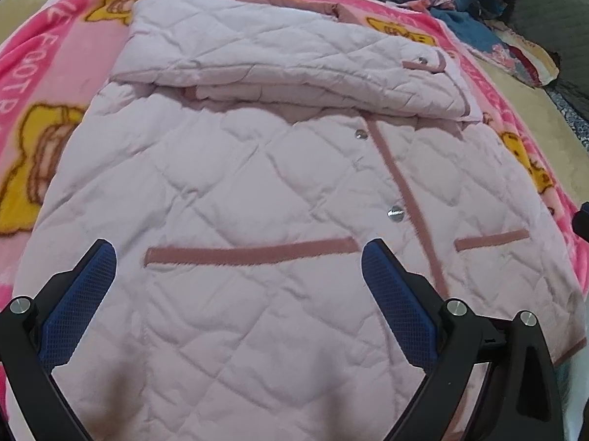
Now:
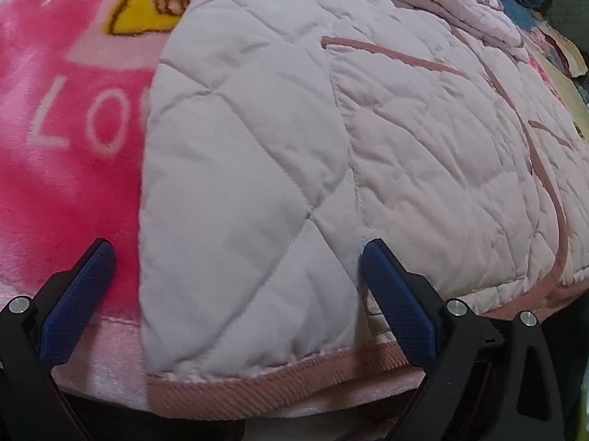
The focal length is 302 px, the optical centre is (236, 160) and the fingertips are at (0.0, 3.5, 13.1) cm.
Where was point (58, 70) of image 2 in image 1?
out of view
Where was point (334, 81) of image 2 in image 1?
[145, 315]
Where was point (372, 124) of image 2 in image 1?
[166, 367]
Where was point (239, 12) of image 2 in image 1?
[72, 227]
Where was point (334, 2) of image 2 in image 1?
[186, 171]
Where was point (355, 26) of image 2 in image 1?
[199, 209]
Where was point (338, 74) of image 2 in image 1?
[150, 305]
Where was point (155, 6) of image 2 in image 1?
[27, 192]
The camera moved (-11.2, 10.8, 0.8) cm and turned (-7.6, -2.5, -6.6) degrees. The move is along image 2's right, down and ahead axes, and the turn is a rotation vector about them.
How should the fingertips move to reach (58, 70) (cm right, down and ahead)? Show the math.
In image 1: out of view, so can't triangulate
Estimated depth ≈ 16.1 cm
Right of the camera ≈ -11.3 cm
Down from the camera ≈ -5.8 cm
Offset = (right, down, depth) - fingertips = (-11.3, -5.8, 16.1) - (0.0, 3.5, 13.1) = (-11.3, -9.3, 3.0) cm
Between the fingers? no
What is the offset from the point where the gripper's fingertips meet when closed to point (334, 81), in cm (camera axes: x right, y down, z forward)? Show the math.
In image 1: (145, 315)
Lens distortion: too large to triangulate
Estimated depth ≈ 15.5 cm
Right of the camera ≈ 5.3 cm
Down from the camera ≈ -4.3 cm
Offset = (right, down, depth) - fingertips = (5.3, -4.3, 15.5) - (0.0, 3.5, 13.1) = (5.3, -7.8, 2.4) cm
Between the fingers? no
